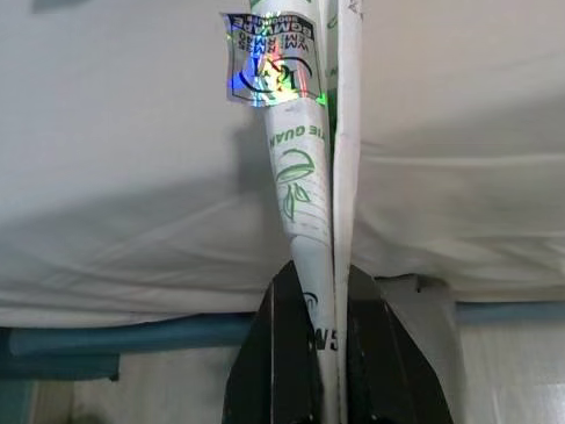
### In this picture, how far from the camera is the flattened printed wrapper at pixel <306, 149> in metres? Format: JSON
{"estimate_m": 0.085}

### In this picture, how far from the camera is point <377, 251> in metres? Format: JSON
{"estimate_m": 0.229}

### In this picture, how far from the camera is point <410, 237> in metres? Format: JSON
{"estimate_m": 0.219}

### In this picture, how far from the camera is point <121, 67> in metres? Format: JSON
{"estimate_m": 0.208}

### In this picture, how far from the camera is point <37, 88> in metres? Format: JSON
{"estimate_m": 0.228}

### In this picture, how far from the camera is point <487, 148> in metres? Format: JSON
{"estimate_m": 0.165}

### What's the distance from my viewpoint to point <109, 43> in metres? Format: JSON
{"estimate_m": 0.215}

### What's the z-distance of point <143, 178> from the camera in metres? Format: JSON
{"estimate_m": 0.195}

